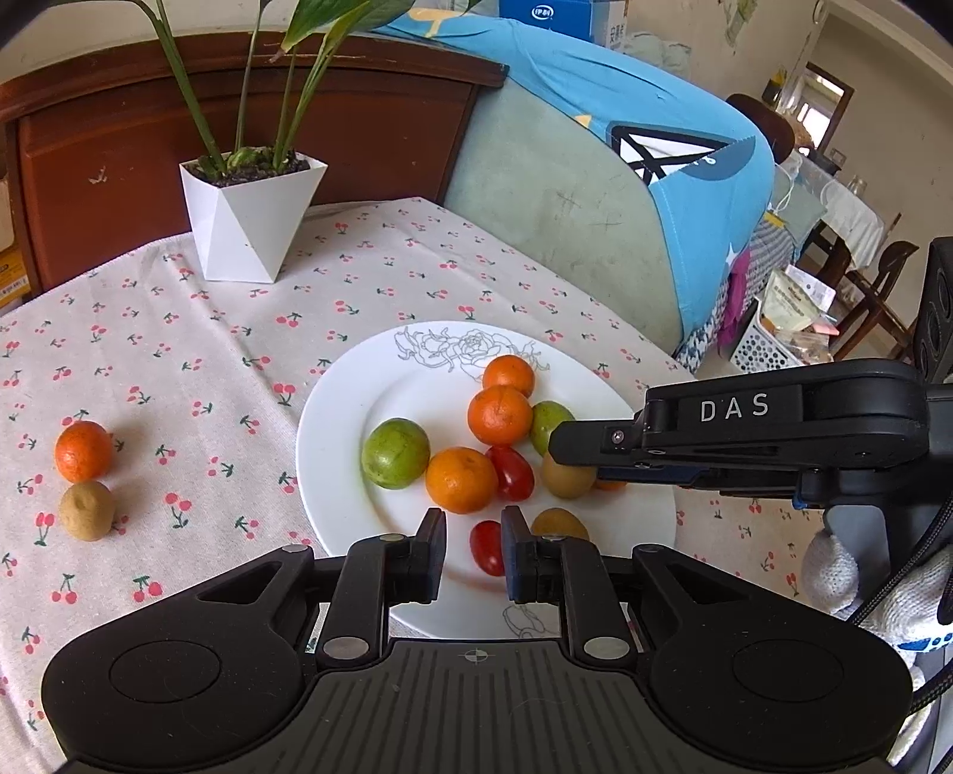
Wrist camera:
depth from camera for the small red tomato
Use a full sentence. The camera is separated from the small red tomato by 0.181 metres.
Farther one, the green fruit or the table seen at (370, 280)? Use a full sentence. Comparing how far the green fruit and the table are from the camera, the farther is the table.
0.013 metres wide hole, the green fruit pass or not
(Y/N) N.
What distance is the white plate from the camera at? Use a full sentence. The depth at the white plate is 0.202 metres.
